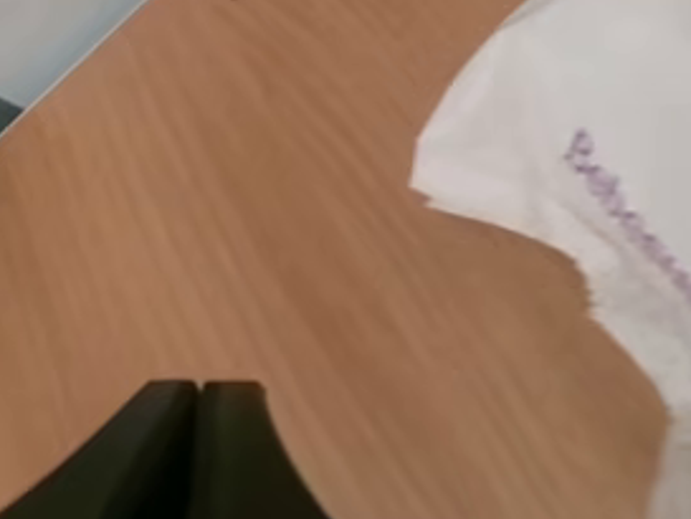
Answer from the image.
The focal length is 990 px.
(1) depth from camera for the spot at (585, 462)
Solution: around 0.229 m
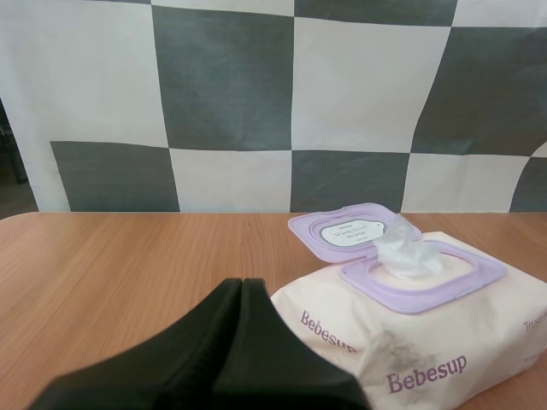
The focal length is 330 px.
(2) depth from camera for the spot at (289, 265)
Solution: around 0.357 m
